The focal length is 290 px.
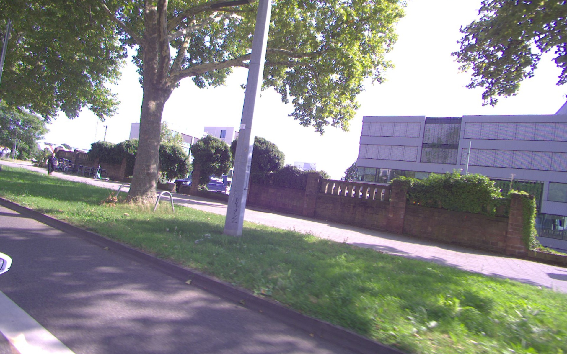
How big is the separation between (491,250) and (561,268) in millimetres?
2117

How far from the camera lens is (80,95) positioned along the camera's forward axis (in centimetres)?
1998

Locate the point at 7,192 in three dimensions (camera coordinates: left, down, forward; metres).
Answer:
(8.50, 0.22, 8.94)

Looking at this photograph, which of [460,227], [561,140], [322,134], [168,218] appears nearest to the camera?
[168,218]

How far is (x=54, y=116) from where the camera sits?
2327 cm

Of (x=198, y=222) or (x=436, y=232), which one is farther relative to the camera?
(x=436, y=232)

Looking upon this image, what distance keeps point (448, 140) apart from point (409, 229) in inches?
1445

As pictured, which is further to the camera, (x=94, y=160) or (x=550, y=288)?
(x=94, y=160)

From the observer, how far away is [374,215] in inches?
581

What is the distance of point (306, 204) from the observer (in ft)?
54.6

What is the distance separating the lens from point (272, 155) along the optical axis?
60.2 ft

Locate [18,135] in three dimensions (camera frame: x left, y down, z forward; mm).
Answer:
(47501, -8545, 52012)

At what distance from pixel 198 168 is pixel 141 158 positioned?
11.5 metres

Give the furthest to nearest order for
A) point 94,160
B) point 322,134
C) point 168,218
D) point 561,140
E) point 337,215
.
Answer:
point 561,140
point 94,160
point 322,134
point 337,215
point 168,218

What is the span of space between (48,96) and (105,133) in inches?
1298

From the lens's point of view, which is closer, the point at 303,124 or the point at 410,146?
the point at 303,124

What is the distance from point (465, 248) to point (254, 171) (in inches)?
473

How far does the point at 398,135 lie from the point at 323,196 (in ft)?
119

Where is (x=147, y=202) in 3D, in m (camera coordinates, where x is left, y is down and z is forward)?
(4.59, 0.56, 9.71)

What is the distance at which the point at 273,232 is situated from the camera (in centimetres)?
894

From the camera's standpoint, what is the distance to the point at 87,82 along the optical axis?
2151cm

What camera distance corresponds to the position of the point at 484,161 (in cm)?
4124

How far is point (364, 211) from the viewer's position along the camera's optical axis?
15.0m
